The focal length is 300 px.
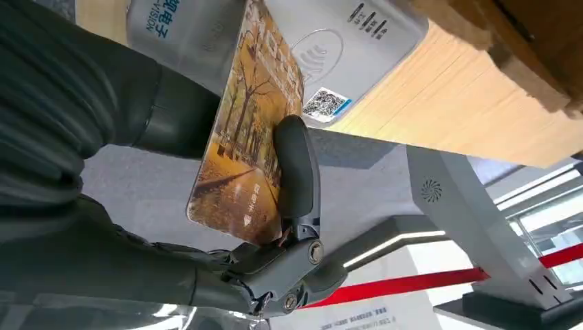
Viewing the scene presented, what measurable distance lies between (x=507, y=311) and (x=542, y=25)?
107.9 cm

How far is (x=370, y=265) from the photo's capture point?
308.1 cm

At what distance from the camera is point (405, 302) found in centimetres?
279.3

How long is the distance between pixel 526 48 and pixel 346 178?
6.260 ft

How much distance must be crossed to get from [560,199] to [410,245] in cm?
180.8

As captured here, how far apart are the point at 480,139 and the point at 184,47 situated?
0.322 metres

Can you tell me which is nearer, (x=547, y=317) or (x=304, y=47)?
(x=304, y=47)

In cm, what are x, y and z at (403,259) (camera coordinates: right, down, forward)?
(105.9, 88.1, 282.3)

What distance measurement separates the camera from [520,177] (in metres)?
2.617

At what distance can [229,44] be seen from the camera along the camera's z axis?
12.4 centimetres

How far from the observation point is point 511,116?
295 millimetres

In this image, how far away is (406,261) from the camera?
2796mm

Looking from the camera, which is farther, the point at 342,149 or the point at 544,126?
the point at 342,149

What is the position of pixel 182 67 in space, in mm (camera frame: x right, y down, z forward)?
(-48, -43, 129)

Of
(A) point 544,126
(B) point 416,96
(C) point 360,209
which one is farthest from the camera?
(C) point 360,209

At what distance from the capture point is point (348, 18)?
12.6 centimetres

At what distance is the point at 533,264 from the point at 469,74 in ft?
3.453

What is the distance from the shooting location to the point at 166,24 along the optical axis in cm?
11.3

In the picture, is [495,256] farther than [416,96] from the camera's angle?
Yes

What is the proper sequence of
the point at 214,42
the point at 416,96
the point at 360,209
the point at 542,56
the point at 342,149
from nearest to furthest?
1. the point at 542,56
2. the point at 214,42
3. the point at 416,96
4. the point at 342,149
5. the point at 360,209

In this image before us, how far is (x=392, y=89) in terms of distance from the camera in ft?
0.708

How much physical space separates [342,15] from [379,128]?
0.145 metres

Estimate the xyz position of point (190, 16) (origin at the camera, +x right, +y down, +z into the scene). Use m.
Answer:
(-0.039, -0.057, 0.112)
